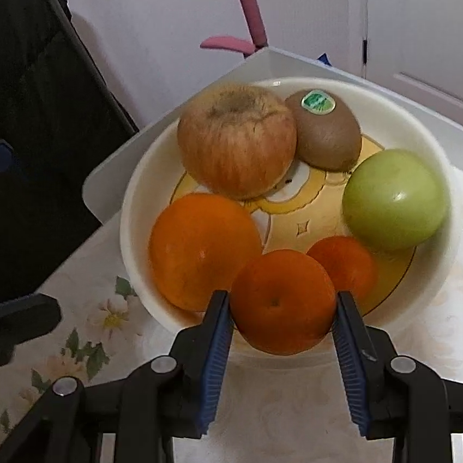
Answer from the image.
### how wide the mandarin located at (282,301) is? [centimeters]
around 4 cm

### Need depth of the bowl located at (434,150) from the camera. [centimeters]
around 19 cm

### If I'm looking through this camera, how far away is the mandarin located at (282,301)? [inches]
around 4 in

